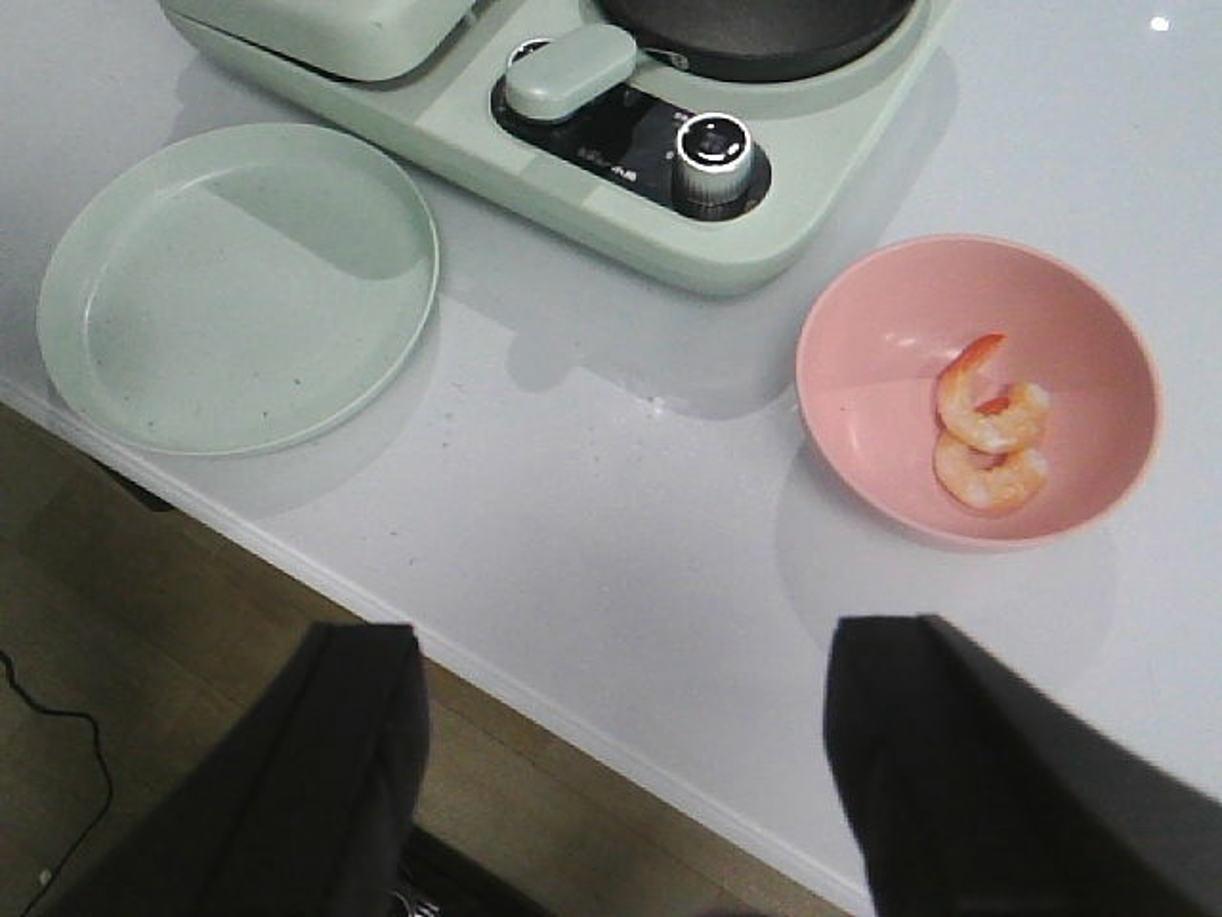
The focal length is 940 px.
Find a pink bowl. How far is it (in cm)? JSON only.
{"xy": [898, 316], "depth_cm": 40.3}
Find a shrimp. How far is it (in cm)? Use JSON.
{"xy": [999, 488], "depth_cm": 38.4}
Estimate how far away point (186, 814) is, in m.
0.080
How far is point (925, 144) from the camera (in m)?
0.483
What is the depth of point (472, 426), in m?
0.425
